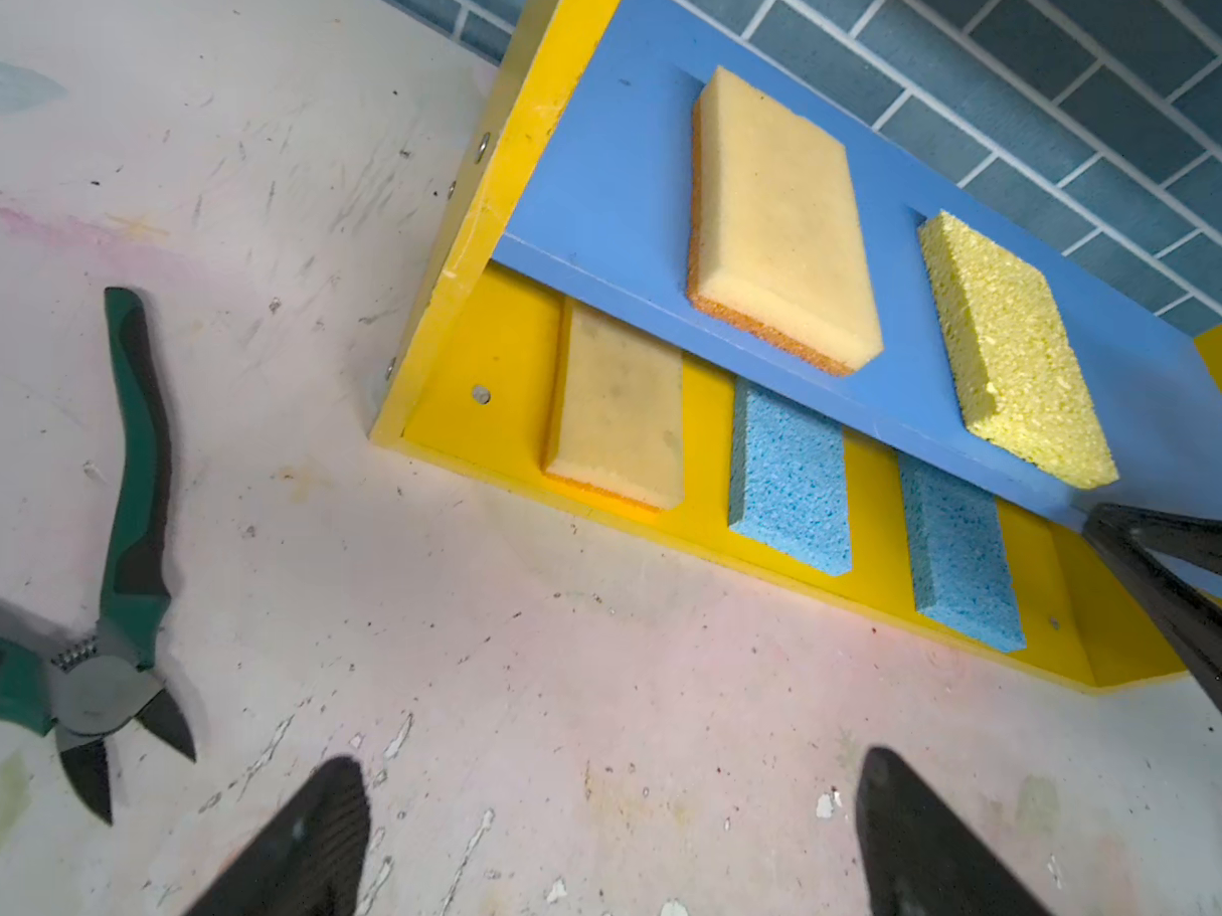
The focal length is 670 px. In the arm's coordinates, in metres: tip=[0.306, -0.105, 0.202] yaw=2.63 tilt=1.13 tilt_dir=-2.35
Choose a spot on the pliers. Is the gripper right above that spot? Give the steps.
Pliers: pixel (83, 689)
Spot straight below the gripper: (322, 849)
Gap right in the picture ≈ -0.083 m
Gap up in the picture ≈ 0.039 m
Picture right, in the arm's axes = (cos(yaw), sin(yaw)) = (cos(2.63), sin(2.63)) = (-0.872, 0.490)
Picture up, in the arm's axes = (-sin(yaw), cos(yaw)) = (-0.490, -0.872)
Move = gap right × picture right + gap up × picture up = -0.083 × (-0.872, 0.490) + 0.039 × (-0.490, -0.872) = (0.053, -0.075) m
Target = tip + move = (0.306, -0.105) + (0.053, -0.075) = (0.359, -0.180) m
Distance to move = √(0.053² + (-0.075)²) = 0.092 m
Lined up (within 0.02 m)? 0.092 ≥ 0.02, so no
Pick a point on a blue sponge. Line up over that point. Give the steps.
Blue sponge: pixel (788, 445)
Spot straight below the gripper: (322, 849)
Gap right in the picture ≈ 0.219 m
Gap up in the picture ≈ 0.190 m
Picture right, in the arm's axes = (cos(yaw), sin(yaw)) = (cos(2.63), sin(2.63)) = (-0.872, 0.490)
Picture up, in the arm's axes = (-sin(yaw), cos(yaw)) = (-0.490, -0.872)
Move = gap right × picture right + gap up × picture up = 0.219 × (-0.872, 0.490) + 0.190 × (-0.490, -0.872) = (-0.284, -0.058) m
Target = tip + move = (0.306, -0.105) + (-0.284, -0.058) = (0.022, -0.163) m
Distance to move = √((-0.284)² + (-0.058)²) = 0.290 m
Lined up already (within 0.02 m)? 0.290 ≥ 0.02, so no
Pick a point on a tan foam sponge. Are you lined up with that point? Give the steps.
Tan foam sponge: pixel (781, 278)
Spot straight below the gripper: (322, 849)
Gap right in the picture ≈ 0.086 m
Gap up in the picture ≈ 0.148 m
Picture right, in the arm's axes = (cos(yaw), sin(yaw)) = (cos(2.63), sin(2.63)) = (-0.872, 0.490)
Picture up, in the arm's axes = (-sin(yaw), cos(yaw)) = (-0.490, -0.872)
Move = gap right × picture right + gap up × picture up = 0.086 × (-0.872, 0.490) + 0.148 × (-0.490, -0.872) = (-0.148, -0.087) m
Target = tip + move = (0.306, -0.105) + (-0.148, -0.087) = (0.158, -0.192) m
Distance to move = √((-0.148)² + (-0.087)²) = 0.172 m
Lined up (within 0.02 m)? 0.172 ≥ 0.02, so no
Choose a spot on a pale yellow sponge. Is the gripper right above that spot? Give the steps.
Pale yellow sponge: pixel (1016, 370)
Spot straight below the gripper: (322, 849)
Gap right in the picture ≈ 0.223 m
Gap up in the picture ≈ 0.160 m
Picture right, in the arm's axes = (cos(yaw), sin(yaw)) = (cos(2.63), sin(2.63)) = (-0.872, 0.490)
Picture up, in the arm's axes = (-sin(yaw), cos(yaw)) = (-0.490, -0.872)
Move = gap right × picture right + gap up × picture up = 0.223 × (-0.872, 0.490) + 0.160 × (-0.490, -0.872) = (-0.273, -0.030) m
Target = tip + move = (0.306, -0.105) + (-0.273, -0.030) = (0.033, -0.135) m
Distance to move = √((-0.273)² + (-0.030)²) = 0.275 m
Lined up (within 0.02 m)? 0.275 ≥ 0.02, so no
